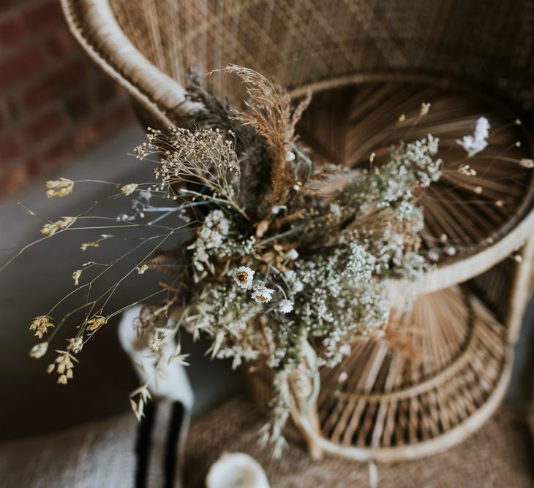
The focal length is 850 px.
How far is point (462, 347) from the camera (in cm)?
144.4
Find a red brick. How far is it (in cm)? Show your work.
Pixel: (55, 85)
Edges: (23, 104), (86, 66)
Size in the image = sqrt((86 - 23)**2 + (104 - 66)**2) = 74 px
Physical size ~ 16.7 cm
Distance = focal length * physical size / size in the image = 850 * 16.7 / 74 = 191.8 cm
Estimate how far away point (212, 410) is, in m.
1.521
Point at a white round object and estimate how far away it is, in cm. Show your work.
Pixel: (236, 473)
Edges: (208, 473), (266, 475)
Size in the image = sqrt((266 - 208)**2 + (475 - 473)**2) = 58 px
Physical size ~ 8.7 cm
Distance = focal length * physical size / size in the image = 850 * 8.7 / 58 = 127.5 cm
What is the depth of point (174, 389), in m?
1.419
